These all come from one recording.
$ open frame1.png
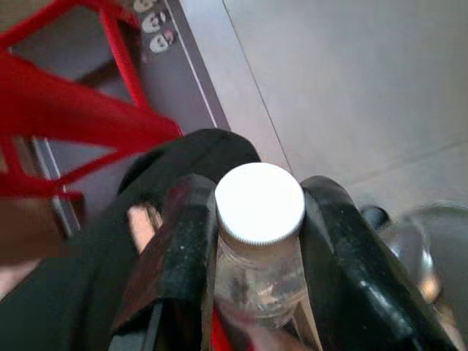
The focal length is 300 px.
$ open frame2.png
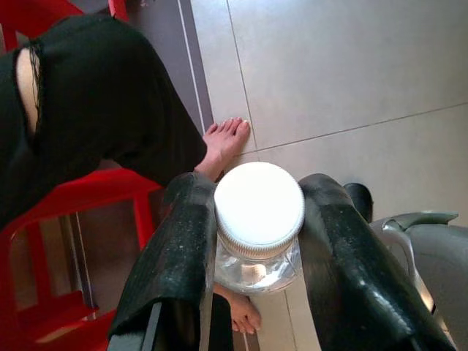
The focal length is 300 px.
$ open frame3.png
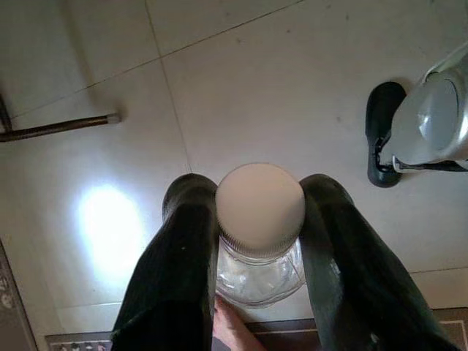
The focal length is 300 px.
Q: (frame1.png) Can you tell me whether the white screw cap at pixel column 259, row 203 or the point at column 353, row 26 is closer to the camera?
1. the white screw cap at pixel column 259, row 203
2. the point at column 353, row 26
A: 1. the white screw cap at pixel column 259, row 203
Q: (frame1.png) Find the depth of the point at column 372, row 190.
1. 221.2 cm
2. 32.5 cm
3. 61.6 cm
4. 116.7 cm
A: 3. 61.6 cm
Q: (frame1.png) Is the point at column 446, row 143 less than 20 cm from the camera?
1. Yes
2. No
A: 2. No
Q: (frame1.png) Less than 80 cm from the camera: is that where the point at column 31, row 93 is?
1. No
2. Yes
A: 2. Yes
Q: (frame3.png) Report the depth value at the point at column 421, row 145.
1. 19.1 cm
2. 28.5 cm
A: 2. 28.5 cm
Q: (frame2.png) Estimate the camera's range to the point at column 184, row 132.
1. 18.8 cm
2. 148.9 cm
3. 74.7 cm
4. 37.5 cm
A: 4. 37.5 cm
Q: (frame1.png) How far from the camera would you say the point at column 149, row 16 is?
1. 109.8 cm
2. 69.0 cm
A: 2. 69.0 cm
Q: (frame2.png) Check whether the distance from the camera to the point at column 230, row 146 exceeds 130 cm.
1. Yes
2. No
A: 2. No
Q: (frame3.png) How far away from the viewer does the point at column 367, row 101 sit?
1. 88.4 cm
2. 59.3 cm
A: 2. 59.3 cm
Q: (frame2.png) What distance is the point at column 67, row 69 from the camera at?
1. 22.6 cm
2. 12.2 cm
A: 1. 22.6 cm
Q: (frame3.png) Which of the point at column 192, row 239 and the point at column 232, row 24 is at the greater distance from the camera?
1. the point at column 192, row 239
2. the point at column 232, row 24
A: 2. the point at column 232, row 24
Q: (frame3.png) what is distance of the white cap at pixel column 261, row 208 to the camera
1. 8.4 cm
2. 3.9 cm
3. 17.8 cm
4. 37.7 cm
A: 1. 8.4 cm
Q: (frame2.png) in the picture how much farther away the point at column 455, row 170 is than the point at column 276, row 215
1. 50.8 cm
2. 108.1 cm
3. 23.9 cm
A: 1. 50.8 cm
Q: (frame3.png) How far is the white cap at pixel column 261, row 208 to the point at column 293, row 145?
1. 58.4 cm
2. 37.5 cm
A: 1. 58.4 cm
